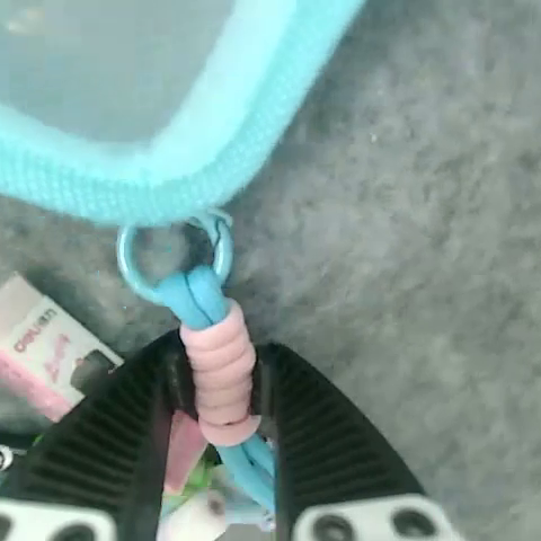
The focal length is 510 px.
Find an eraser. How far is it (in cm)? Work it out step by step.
Pixel: (35, 345)
Edge pixels: (7, 385), (66, 312)
Apparent span = sqrt((66 - 7)**2 + (385 - 312)**2) = 94 px
Physical span ~ 2.2 cm
Distance = focal length * physical span / apparent span = 510 * 2.2 / 94 = 11.9 cm
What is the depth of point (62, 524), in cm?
7.2
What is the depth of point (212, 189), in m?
0.111
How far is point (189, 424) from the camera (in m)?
0.129
